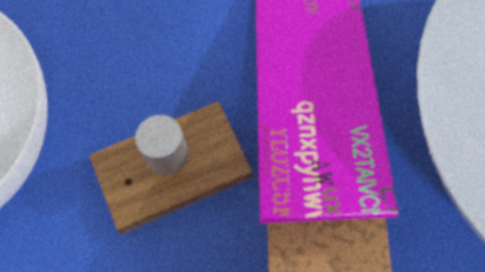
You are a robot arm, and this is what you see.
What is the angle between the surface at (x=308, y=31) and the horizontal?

18 deg

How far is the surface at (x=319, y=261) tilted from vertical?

90 deg

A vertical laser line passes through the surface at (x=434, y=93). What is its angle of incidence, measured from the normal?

55 deg

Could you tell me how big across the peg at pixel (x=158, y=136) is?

0.025 m

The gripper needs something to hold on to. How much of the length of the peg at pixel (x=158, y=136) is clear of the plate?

0.029 m

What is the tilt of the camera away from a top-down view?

23 deg

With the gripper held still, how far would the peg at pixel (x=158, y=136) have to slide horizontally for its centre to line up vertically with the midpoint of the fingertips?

0.160 m

